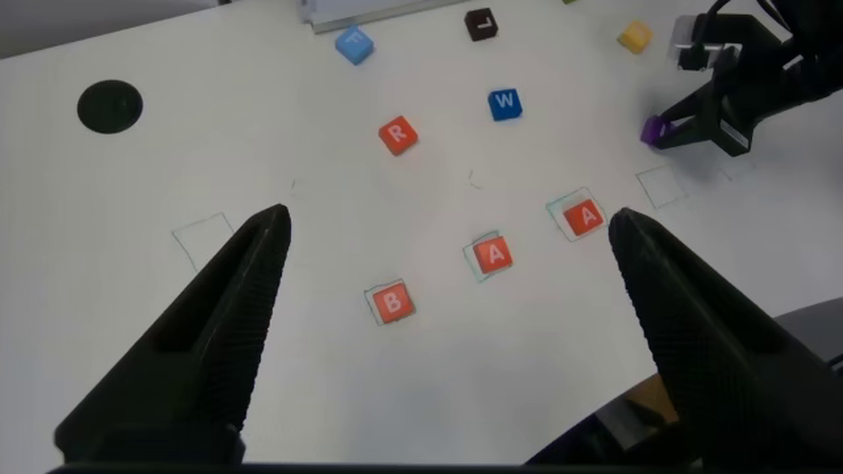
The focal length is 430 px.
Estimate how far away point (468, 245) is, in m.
0.442
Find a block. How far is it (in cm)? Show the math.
Location: (356, 45)
Edges: (343, 33), (367, 57)
Size in the image = √((367 − 343)² + (57 − 33)²) = 34 px
Actual size ≈ 3.6 cm
Depth = focal length × actual size ÷ size in the image = 430 × 3.6 ÷ 34 = 45.5 cm
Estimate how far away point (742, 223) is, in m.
0.501
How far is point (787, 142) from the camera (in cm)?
53.8
